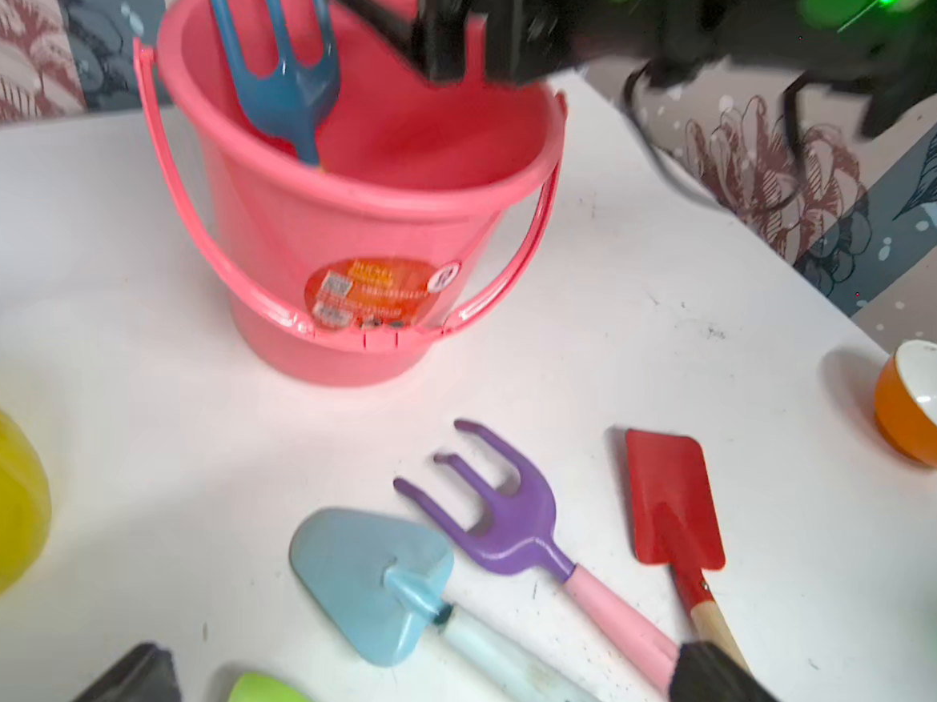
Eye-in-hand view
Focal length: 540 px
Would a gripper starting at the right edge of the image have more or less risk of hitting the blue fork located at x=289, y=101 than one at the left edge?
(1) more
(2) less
(2)
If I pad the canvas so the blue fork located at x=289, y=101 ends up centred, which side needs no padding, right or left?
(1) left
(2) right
(2)
